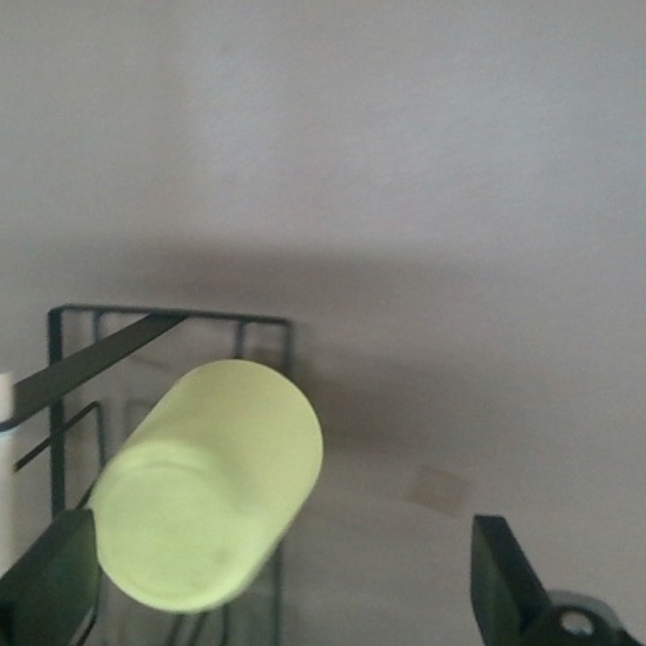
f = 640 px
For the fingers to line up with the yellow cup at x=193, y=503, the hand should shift 1.2 in to the left.
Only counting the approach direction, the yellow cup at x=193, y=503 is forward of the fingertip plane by 1.0 in.
